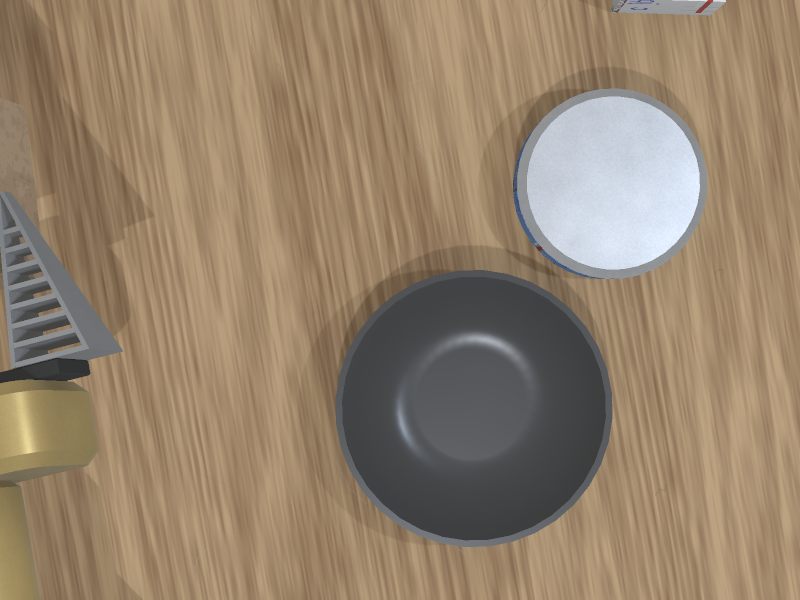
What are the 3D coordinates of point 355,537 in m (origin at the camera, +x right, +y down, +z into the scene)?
(-0.021, 0.111, 0.769)

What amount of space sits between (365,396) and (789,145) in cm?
22.9

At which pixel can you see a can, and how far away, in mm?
(610, 184), 733 mm

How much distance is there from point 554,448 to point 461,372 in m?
0.055

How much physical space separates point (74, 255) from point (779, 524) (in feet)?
1.153

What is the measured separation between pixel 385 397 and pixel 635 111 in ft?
0.566

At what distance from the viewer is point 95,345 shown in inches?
23.88

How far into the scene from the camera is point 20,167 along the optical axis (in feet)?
2.155

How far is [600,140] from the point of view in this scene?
2.404 feet

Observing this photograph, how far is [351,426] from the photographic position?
74.5 centimetres

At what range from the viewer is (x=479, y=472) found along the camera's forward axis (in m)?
0.765

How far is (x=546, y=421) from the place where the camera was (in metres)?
0.763

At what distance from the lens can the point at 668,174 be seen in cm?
73.3

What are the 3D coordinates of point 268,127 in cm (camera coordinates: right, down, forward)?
(-6.1, -8.0, 76.8)

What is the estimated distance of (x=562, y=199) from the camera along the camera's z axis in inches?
28.85
